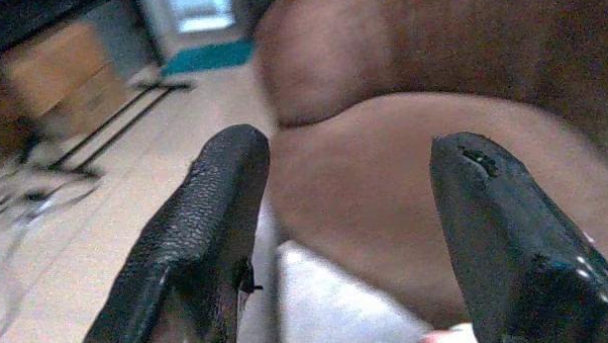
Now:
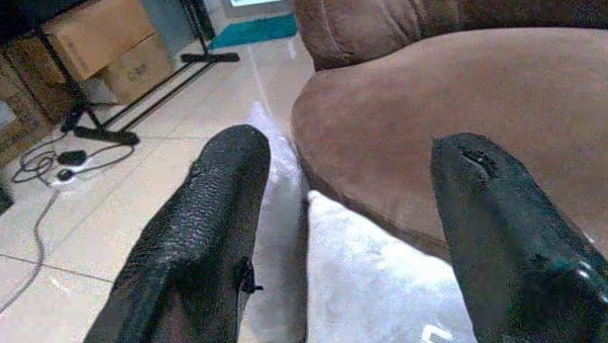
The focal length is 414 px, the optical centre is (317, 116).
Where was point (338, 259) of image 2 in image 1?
[306, 300]
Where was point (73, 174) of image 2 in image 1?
[36, 211]
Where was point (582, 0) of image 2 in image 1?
[482, 77]
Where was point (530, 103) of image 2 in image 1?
hidden
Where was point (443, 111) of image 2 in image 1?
[382, 178]
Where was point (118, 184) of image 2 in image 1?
[87, 220]
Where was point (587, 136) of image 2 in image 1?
hidden
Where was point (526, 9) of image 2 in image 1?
[443, 80]
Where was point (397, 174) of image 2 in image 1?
[350, 230]
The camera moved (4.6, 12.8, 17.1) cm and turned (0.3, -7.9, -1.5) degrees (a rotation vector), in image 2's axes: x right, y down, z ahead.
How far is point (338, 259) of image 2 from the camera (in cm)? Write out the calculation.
Same point in image 1: (306, 300)
Lens distortion: small
Without the rotation = (306, 300) rotated by (-0.3, 7.9, 1.5) degrees = (358, 304)
Shift in y = 304 - 259 = 45 px
Pixels from centre = 304 - 116 = 188 px
Depth = (focal length * move down - pixels from centre * move ahead) / shift = (414 * 12.8 - 188 * 17.1) / 45 = (5299.2 - 3214.8) / 45 = 2084.4 / 45 = 46.3 cm
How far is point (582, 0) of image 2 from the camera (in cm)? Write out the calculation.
Same point in image 1: (482, 77)
Lens distortion: small
Without the rotation = (482, 77) rotated by (-0.3, 7.9, 1.5) degrees = (553, 82)
Shift in y = 82 - 0 = 82 px
Pixels from centre = 82 - 116 = -34 px
Depth = (focal length * move down - pixels from centre * move ahead) / shift = (414 * 12.8 - (-34) * 17.1) / 82 = (5299.2 - (-581.4)) / 82 = 5880.6 / 82 = 71.7 cm
